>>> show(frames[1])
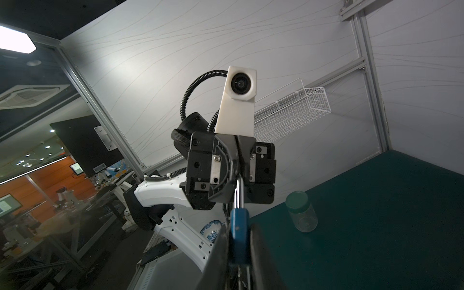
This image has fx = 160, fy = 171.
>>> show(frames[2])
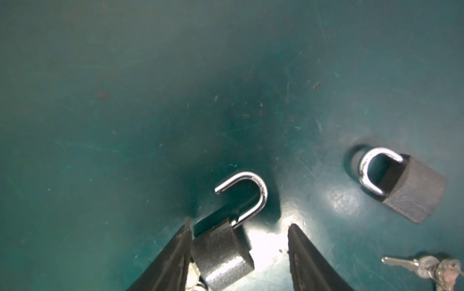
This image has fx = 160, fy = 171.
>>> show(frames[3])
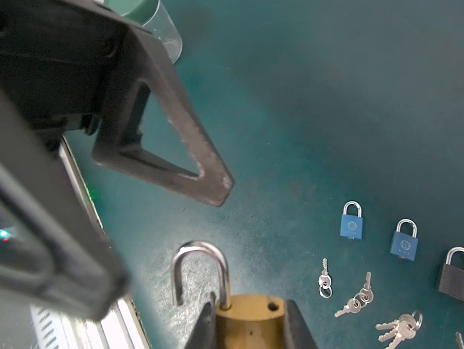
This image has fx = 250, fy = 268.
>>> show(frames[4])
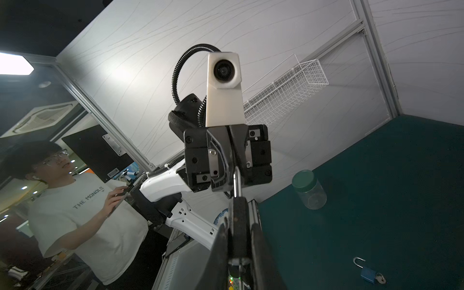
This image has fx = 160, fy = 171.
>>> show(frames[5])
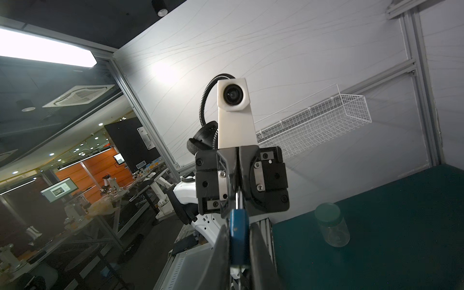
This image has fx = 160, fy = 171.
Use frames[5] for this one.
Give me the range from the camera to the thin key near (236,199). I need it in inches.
4.0
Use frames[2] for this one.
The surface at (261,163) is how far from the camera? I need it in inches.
4.2
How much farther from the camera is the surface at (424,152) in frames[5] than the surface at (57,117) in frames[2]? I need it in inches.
21.9
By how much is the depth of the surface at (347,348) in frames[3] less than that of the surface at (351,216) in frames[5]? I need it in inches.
14.1
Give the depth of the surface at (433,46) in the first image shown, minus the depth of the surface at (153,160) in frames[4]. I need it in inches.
-11.6
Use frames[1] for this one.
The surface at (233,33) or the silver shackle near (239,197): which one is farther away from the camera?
surface at (233,33)
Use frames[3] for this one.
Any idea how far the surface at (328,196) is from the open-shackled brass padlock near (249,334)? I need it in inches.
10.4
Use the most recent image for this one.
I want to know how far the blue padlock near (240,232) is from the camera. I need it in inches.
3.2
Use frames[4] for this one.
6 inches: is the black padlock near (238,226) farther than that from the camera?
No
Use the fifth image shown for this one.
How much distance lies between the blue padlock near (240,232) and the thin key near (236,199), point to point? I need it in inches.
0.9
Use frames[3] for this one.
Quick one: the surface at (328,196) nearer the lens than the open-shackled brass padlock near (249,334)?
No
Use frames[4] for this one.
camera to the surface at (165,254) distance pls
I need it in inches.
35.5
